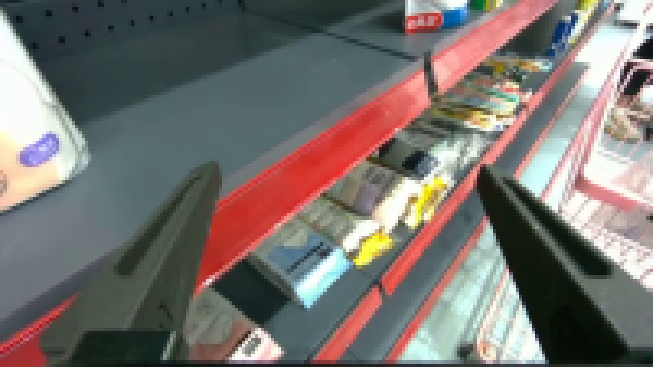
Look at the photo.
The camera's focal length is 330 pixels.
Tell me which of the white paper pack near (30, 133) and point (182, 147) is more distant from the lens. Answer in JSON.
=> {"answer": "point (182, 147)"}
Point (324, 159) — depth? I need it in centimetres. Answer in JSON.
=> {"answer_cm": 26.2}
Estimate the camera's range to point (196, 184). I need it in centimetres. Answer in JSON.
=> {"answer_cm": 11.8}
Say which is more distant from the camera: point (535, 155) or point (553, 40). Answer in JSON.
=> {"answer": "point (535, 155)"}
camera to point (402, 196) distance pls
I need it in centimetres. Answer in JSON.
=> {"answer_cm": 71.3}
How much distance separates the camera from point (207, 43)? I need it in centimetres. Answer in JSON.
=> {"answer_cm": 40.3}
